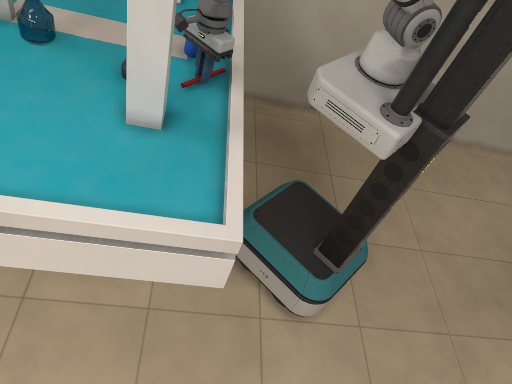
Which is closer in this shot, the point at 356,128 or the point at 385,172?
the point at 356,128

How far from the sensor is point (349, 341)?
165.7cm

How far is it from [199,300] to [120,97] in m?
1.007

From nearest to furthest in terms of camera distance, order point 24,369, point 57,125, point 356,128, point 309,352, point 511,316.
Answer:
point 57,125, point 356,128, point 24,369, point 309,352, point 511,316

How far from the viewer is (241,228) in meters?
0.657

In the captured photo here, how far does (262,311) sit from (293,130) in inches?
48.48

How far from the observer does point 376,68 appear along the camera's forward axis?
106.8 centimetres

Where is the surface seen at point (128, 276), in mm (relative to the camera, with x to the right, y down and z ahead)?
(-234, 155, 721)

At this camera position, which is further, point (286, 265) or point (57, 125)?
point (286, 265)

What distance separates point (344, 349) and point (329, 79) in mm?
1132

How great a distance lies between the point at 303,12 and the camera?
7.115 feet

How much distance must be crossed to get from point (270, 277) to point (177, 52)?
38.00 inches

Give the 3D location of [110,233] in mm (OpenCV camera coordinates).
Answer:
(-228, 65, 615)

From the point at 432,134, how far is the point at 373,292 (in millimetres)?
1027

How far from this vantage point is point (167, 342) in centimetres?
147.0

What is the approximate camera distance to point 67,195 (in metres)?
0.648

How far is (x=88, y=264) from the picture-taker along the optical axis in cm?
68.6

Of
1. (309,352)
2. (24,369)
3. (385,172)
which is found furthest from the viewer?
(309,352)

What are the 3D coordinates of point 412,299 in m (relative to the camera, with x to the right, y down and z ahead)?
(0.747, 0.513, 1.877)

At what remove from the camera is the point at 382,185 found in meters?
1.211

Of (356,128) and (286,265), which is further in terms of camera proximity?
(286,265)

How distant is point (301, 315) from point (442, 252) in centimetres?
98.6

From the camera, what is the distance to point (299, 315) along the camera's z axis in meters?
1.629
